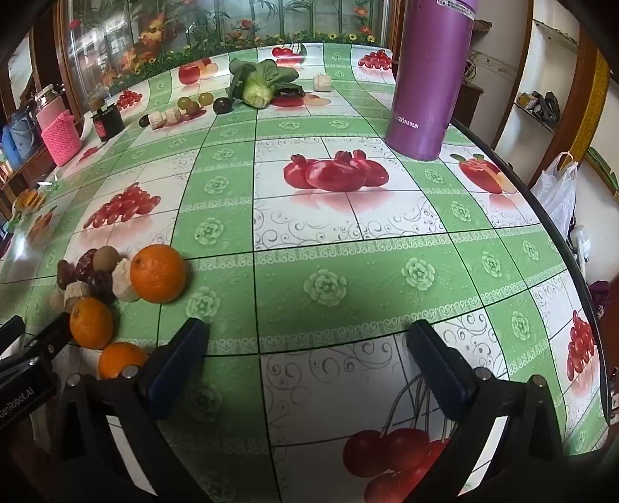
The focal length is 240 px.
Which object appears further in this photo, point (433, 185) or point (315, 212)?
point (433, 185)

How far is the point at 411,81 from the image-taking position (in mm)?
154

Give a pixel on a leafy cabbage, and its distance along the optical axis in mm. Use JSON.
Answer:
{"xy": [257, 82], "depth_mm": 263}

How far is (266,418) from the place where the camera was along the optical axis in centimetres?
8.5

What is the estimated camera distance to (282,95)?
0.298 meters

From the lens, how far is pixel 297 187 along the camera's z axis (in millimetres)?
173

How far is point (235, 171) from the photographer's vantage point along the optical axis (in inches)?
7.31

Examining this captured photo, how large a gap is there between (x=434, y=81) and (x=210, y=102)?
0.327 meters

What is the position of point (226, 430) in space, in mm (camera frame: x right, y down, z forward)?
(-36, 77, 80)

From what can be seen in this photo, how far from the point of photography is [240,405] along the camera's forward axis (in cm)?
8.7

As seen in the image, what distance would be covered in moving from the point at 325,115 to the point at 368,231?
198 millimetres

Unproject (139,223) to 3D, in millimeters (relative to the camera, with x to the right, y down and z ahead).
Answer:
(-131, -25, 152)

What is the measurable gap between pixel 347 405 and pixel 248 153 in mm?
209

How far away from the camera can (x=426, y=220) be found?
0.156 m

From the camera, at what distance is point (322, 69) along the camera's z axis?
37.8 cm

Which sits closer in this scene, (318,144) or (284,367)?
(284,367)

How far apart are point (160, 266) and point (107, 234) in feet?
0.345

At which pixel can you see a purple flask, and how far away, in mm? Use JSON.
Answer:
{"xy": [430, 77], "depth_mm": 140}

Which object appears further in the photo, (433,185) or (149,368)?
(433,185)
